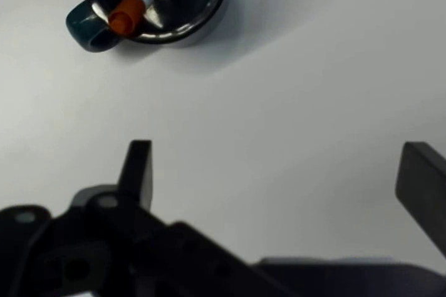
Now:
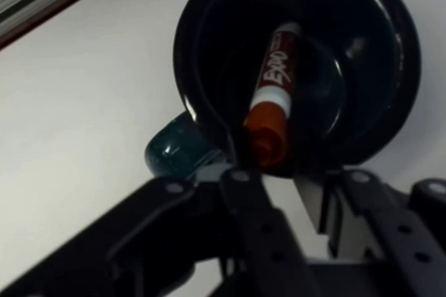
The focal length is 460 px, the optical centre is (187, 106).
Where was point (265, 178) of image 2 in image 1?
[163, 48]
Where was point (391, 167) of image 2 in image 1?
[248, 46]
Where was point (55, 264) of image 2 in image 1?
on the gripper
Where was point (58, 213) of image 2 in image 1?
[22, 63]
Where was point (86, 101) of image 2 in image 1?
out of view
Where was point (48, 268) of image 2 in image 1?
on the gripper
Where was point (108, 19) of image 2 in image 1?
out of view
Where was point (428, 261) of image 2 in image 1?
on the gripper
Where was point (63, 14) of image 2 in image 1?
out of view
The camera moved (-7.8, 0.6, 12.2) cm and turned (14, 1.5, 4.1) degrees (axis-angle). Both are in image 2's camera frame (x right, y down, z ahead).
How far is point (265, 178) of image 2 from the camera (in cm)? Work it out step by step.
In image 1: (163, 48)
Lens distortion: small
Without the rotation = (163, 48) rotated by (-14, -1.5, -4.1) degrees = (151, 163)
Shift in x = 151 - 265 = -114 px
Pixels from centre = 151 - 187 = -36 px
Depth = (focal length × move right - pixels from centre × move ahead) / shift = (460 × (-7.8) - (-36) × 12.2) / (-114) = (-3588 - (-439.2)) / (-114) = -3148.8 / (-114) = 27.6 cm
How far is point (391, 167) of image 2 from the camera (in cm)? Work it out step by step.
In image 1: (248, 46)
Lens distortion: small
Without the rotation = (248, 46) rotated by (-14, -1.5, -4.1) degrees = (235, 155)
Shift in x = 235 - 391 = -156 px
Pixels from centre = 235 - 187 = 48 px
Depth = (focal length × move right - pixels from centre × move ahead) / shift = (460 × (-7.8) - 48 × 12.2) / (-156) = (-3588 - 585.6) / (-156) = -4173.6 / (-156) = 26.8 cm
